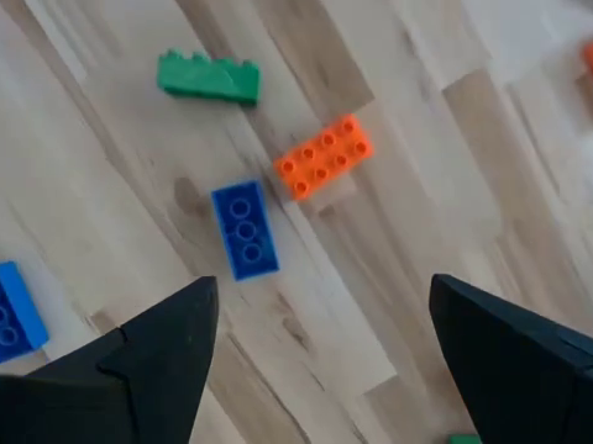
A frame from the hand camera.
(1) Would you say the point at (414, 329) lies more than 21 in from where the camera is?
Solution: nope
(2) Which is further off, the point at (473, 299) or the point at (281, 48)?
Solution: the point at (281, 48)
(3) Depth to the point at (245, 291), please.
Solution: 11.9 in
